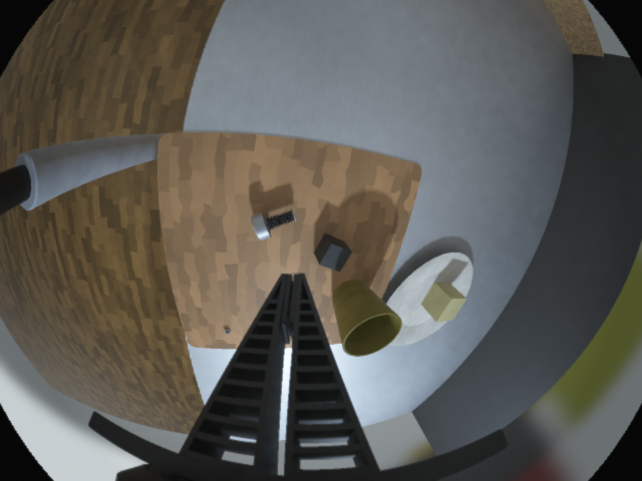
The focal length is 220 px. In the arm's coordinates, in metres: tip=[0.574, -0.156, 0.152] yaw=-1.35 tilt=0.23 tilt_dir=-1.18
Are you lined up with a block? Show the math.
Block: at (442, 302)
Spot straight below the gripper: (273, 192)
Gap right in the picture ≈ 0.268 m
Gap up in the picture ≈ -0.198 m
Picture right, in the arm's axes = (cos(yaw), sin(yaw)) = (cos(-1.35), sin(-1.35)) = (0.219, -0.976)
Picture up, in the arm's axes = (-sin(yaw), cos(yaw)) = (0.976, 0.219)
Move = gap right × picture right + gap up × picture up = 0.268 × (0.219, -0.976) + (-0.198) × (0.976, 0.219) = (-0.135, -0.305) m
Target = tip + move = (0.574, -0.156) + (-0.135, -0.305) = (0.439, -0.461) m
Length of the move = √((-0.135)² + (-0.305)²) = 0.334 m
Lined up (within 0.02 m)? 0.334 ≥ 0.02, so no
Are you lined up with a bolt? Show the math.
Bolt: at (270, 223)
Spot straight below the gripper: (273, 192)
Gap right in the picture ≈ -0.007 m
Gap up in the picture ≈ -0.029 m
Picture right, in the arm's axes = (cos(yaw), sin(yaw)) = (cos(-1.35), sin(-1.35)) = (0.219, -0.976)
Picture up, in the arm's axes = (-sin(yaw), cos(yaw)) = (0.976, 0.219)
Move = gap right × picture right + gap up × picture up = -0.007 × (0.219, -0.976) + (-0.029) × (0.976, 0.219) = (-0.030, 0.000) m
Target = tip + move = (0.574, -0.156) + (-0.030, 0.000) = (0.544, -0.156) m
Length of the move = √((-0.030)² + 0.000²) = 0.030 m
Lined up (within 0.02 m)? 0.030 ≥ 0.02, so no
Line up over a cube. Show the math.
Cube: at (332, 253)
Spot straight below the gripper: (273, 192)
Gap right in the picture ≈ 0.061 m
Gap up in the picture ≈ -0.070 m
Picture right, in the arm's axes = (cos(yaw), sin(yaw)) = (cos(-1.35), sin(-1.35)) = (0.219, -0.976)
Picture up, in the arm's axes = (-sin(yaw), cos(yaw)) = (0.976, 0.219)
Move = gap right × picture right + gap up × picture up = 0.061 × (0.219, -0.976) + (-0.070) × (0.976, 0.219) = (-0.055, -0.075) m
Target = tip + move = (0.574, -0.156) + (-0.055, -0.075) = (0.519, -0.231) m
Length of the move = √((-0.055)² + (-0.075)²) = 0.093 m
Already lined up (within 0.02 m)? 0.093 ≥ 0.02, so no
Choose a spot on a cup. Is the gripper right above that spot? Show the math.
Cup: at (361, 309)
Spot straight below the gripper: (273, 192)
Gap right in the picture ≈ 0.088 m
Gap up in the picture ≈ -0.133 m
Picture right, in the arm's axes = (cos(yaw), sin(yaw)) = (cos(-1.35), sin(-1.35)) = (0.219, -0.976)
Picture up, in the arm's axes = (-sin(yaw), cos(yaw)) = (0.976, 0.219)
Move = gap right × picture right + gap up × picture up = 0.088 × (0.219, -0.976) + (-0.133) × (0.976, 0.219) = (-0.111, -0.115) m
Target = tip + move = (0.574, -0.156) + (-0.111, -0.115) = (0.463, -0.271) m
Length of the move = √((-0.111)² + (-0.115)²) = 0.160 m
Lined up (within 0.02 m)? 0.160 ≥ 0.02, so no
